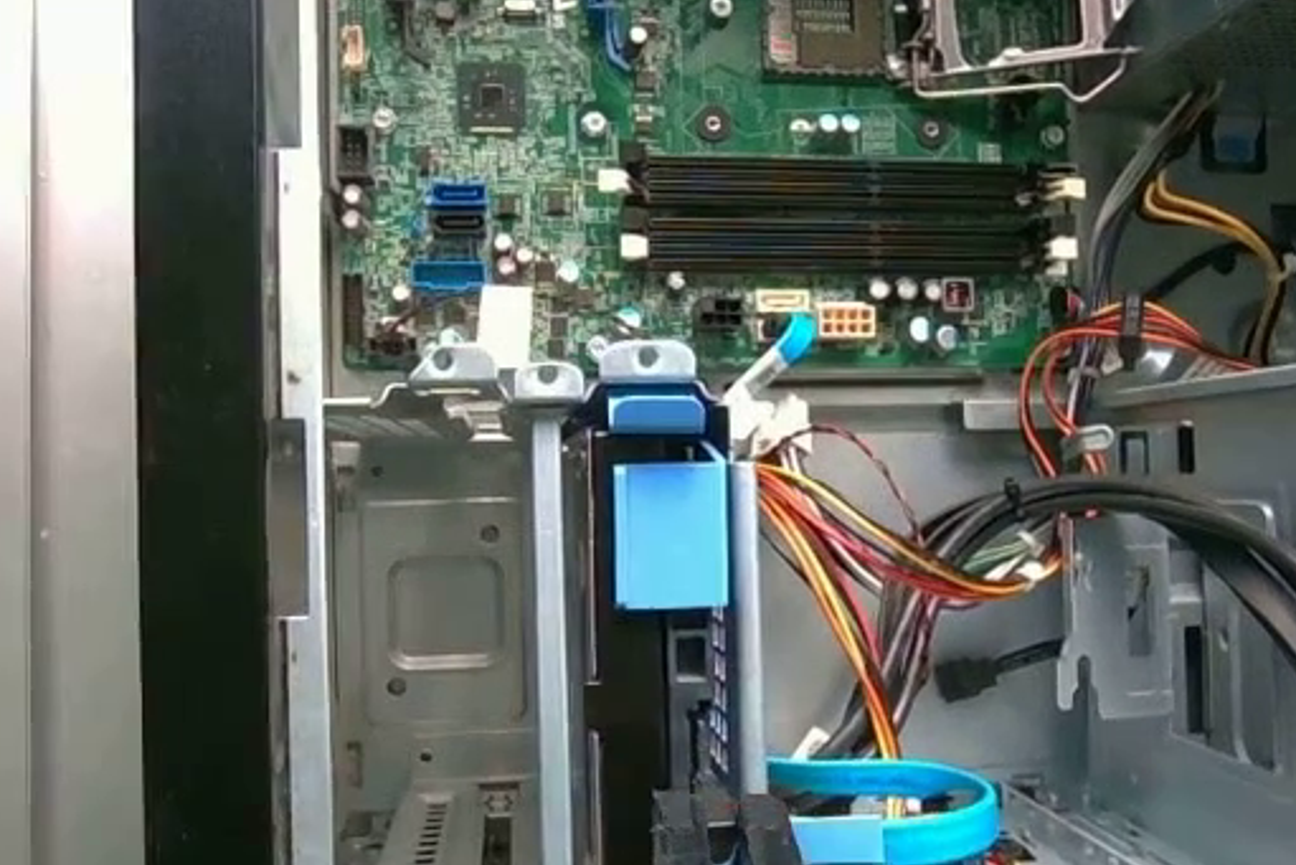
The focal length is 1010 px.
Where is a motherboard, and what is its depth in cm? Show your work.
Pixel: (630, 115)
Edges: (338, 101), (1063, 101)
Size in pixels = 1063 - 338 = 725 px
Actual size: about 24.0 cm
Distance from the camera = focal length * actual size / size in pixels = 1010 * 24.0 / 725 = 33.4 cm
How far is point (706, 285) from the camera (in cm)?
32.3
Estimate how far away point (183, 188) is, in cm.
15.4
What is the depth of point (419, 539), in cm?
32.5
